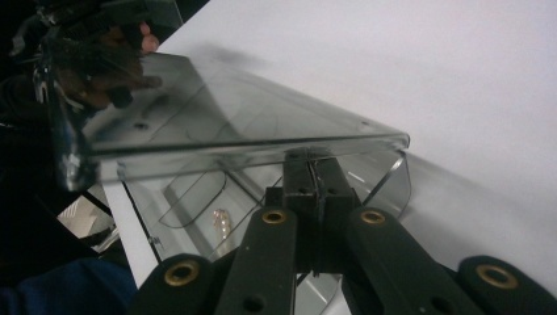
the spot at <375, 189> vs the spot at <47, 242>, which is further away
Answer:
spot at <47, 242>
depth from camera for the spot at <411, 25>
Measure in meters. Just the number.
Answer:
0.237
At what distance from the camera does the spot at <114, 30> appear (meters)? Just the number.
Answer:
0.288
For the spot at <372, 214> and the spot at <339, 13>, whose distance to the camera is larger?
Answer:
spot at <339, 13>
